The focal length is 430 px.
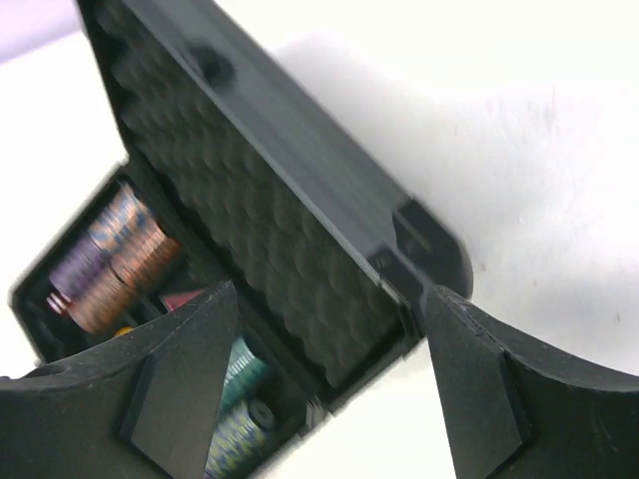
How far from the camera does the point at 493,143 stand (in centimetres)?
36.6

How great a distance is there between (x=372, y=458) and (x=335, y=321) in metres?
0.180

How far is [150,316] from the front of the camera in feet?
1.518

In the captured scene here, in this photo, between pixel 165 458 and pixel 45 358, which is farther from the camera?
pixel 45 358

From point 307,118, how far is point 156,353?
0.481ft

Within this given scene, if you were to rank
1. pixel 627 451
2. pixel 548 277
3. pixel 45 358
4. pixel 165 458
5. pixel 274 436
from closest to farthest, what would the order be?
pixel 627 451 → pixel 165 458 → pixel 548 277 → pixel 274 436 → pixel 45 358

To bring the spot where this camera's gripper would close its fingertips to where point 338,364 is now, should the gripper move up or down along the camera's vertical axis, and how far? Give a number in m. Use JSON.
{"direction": "down", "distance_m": 0.067}

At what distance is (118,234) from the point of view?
17.37 inches

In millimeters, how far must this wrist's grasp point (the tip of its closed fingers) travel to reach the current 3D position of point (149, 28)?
171

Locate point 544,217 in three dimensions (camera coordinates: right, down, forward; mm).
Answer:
(186, -19, 347)

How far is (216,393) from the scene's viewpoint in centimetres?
12.4

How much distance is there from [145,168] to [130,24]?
0.513ft

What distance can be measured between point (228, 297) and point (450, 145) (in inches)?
11.78

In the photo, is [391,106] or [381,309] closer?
[381,309]

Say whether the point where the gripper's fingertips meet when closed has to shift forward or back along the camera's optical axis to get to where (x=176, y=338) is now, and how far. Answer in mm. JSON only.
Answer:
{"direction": "back", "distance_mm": 54}

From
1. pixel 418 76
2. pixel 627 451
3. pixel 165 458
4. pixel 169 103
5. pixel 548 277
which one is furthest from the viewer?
pixel 418 76

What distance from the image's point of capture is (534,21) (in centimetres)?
36.2

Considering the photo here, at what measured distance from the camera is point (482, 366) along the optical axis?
0.090m

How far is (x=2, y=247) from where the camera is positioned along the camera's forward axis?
0.561 m

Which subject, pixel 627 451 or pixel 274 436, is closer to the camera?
pixel 627 451

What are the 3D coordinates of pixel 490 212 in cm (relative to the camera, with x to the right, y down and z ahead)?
(14.6, -2.3, 36.3)

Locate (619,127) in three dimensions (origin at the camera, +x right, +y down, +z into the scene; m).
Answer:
(0.240, -0.090, 0.333)

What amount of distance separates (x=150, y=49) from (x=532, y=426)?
310mm

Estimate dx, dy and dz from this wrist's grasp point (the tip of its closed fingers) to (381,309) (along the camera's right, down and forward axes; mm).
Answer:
(28, 18, 70)

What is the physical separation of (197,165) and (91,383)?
0.283 metres

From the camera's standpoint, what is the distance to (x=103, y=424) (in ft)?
0.216

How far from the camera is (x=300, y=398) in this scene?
0.355m
